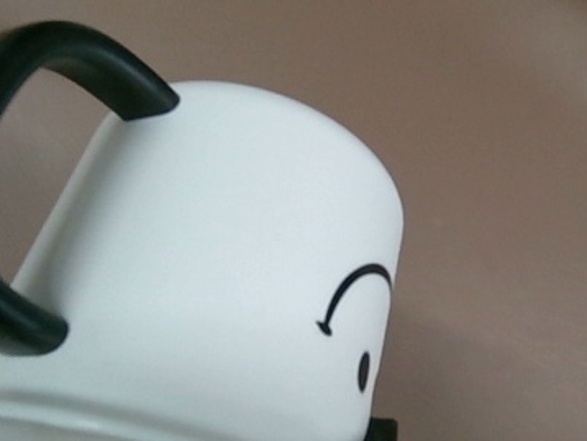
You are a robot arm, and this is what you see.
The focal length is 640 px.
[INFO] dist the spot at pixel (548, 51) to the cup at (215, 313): 43.1 cm
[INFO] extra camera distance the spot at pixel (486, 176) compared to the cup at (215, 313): 33.4 cm
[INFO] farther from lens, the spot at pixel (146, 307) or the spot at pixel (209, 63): the spot at pixel (209, 63)
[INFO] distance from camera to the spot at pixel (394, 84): 45.1 cm
